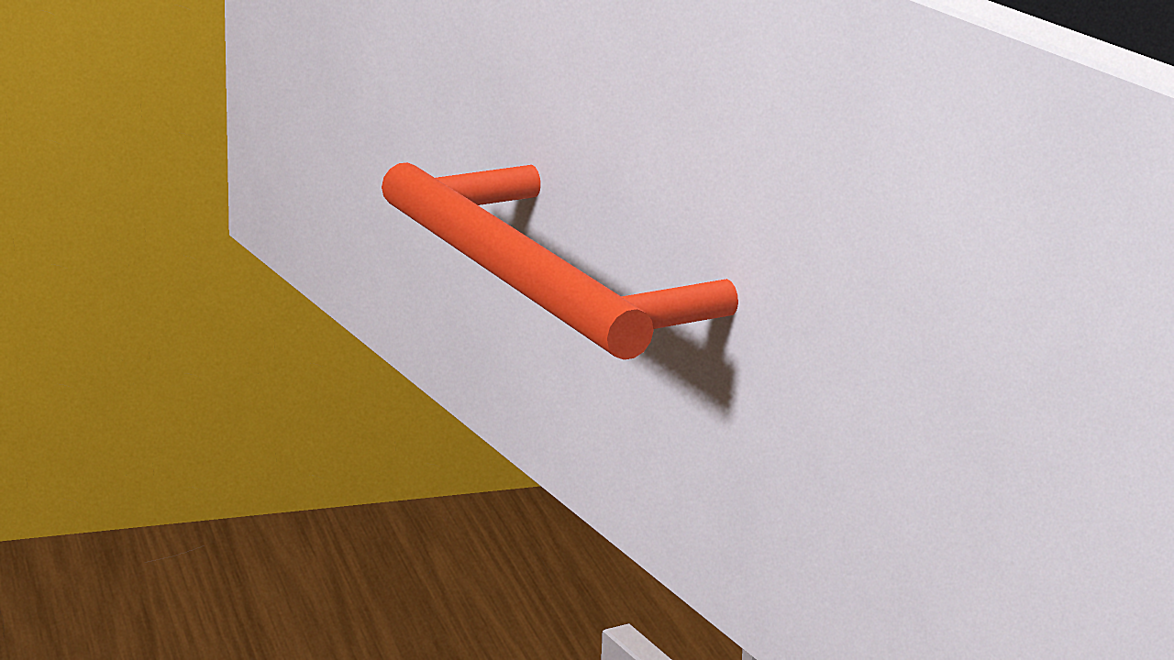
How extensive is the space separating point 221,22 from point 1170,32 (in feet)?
1.93

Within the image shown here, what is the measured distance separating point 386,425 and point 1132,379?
977 mm

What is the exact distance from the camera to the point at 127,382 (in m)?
1.30

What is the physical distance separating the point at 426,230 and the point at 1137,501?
274 mm

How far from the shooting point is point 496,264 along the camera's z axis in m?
0.52

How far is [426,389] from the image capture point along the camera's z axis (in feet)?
2.14

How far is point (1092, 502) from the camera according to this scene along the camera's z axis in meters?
0.42

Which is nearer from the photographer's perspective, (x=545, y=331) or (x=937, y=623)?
(x=937, y=623)

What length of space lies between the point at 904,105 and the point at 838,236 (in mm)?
35

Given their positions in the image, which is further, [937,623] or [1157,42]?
[1157,42]

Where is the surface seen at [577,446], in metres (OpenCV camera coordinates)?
(-0.002, 0.028, 0.581)

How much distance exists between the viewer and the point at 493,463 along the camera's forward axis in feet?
4.55

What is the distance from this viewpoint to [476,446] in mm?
1378

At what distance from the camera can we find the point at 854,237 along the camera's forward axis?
18.35 inches

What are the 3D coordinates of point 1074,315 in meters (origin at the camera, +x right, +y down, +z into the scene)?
(0.084, -0.002, 0.413)

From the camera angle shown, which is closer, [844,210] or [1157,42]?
[844,210]

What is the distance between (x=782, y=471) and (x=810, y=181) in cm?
6.4

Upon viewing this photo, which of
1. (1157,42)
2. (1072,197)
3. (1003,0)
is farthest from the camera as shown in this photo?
(1003,0)

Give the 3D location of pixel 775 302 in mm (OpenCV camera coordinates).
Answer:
(39, -6, 494)

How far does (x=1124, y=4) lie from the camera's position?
32.30 inches

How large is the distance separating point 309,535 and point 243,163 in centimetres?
60.7

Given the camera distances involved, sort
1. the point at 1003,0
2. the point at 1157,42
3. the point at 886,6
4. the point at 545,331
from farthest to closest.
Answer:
the point at 1003,0 > the point at 1157,42 > the point at 545,331 > the point at 886,6

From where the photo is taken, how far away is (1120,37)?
2.706 ft
